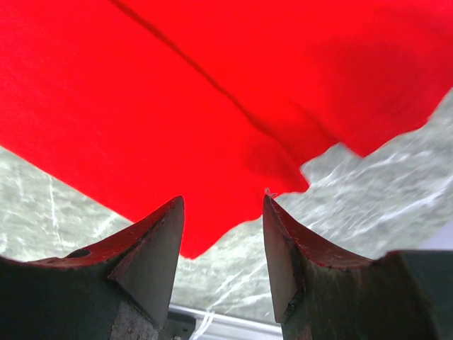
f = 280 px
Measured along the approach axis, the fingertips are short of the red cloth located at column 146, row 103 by 58 millimetres.
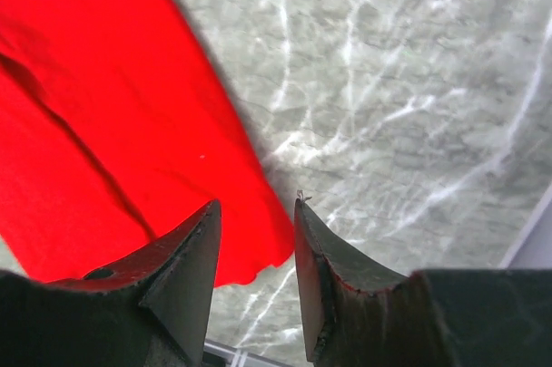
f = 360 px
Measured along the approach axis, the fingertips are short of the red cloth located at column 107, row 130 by 83 millimetres.
